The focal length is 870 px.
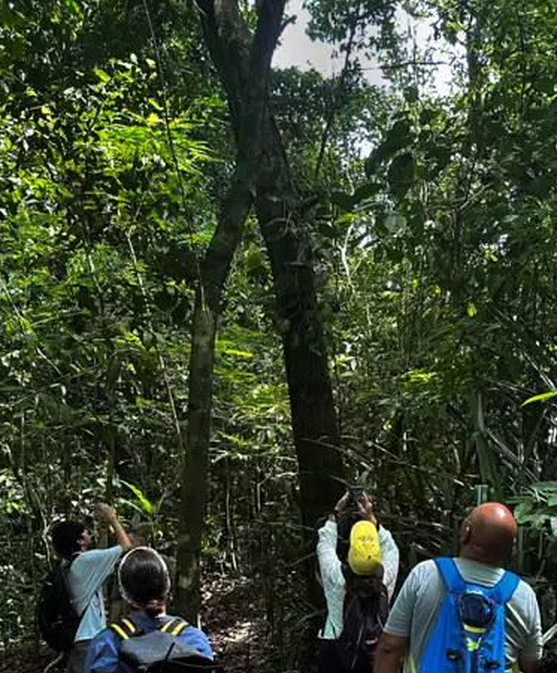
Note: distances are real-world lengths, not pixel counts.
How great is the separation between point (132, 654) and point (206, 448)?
1887 millimetres

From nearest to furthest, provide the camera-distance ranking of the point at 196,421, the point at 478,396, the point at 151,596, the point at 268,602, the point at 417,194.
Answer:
the point at 151,596 → the point at 196,421 → the point at 478,396 → the point at 417,194 → the point at 268,602

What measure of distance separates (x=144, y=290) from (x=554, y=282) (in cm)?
284

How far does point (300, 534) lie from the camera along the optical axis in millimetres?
7458

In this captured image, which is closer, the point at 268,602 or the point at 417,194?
the point at 417,194

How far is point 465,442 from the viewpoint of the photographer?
642 centimetres

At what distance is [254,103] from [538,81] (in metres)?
1.87

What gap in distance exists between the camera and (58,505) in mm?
8347

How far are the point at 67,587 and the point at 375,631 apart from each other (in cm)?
239

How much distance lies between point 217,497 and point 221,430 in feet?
6.24

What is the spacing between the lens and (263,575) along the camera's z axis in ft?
26.4

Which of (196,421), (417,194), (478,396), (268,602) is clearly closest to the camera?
(196,421)

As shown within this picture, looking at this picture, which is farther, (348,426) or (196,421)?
(348,426)

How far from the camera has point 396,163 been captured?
5.12m

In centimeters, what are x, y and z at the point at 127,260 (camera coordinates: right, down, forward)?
(-123, -61, 727)

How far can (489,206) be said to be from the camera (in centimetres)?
573

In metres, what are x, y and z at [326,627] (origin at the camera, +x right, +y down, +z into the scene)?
(0.27, 1.66, 4.80)

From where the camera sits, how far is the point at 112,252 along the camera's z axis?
309 inches

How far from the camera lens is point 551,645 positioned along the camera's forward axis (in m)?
4.80

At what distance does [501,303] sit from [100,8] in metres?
3.85

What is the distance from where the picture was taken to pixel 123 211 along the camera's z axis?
6379mm

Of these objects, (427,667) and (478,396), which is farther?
(478,396)

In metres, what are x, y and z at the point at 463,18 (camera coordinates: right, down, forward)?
(1.53, -2.59, 7.56)
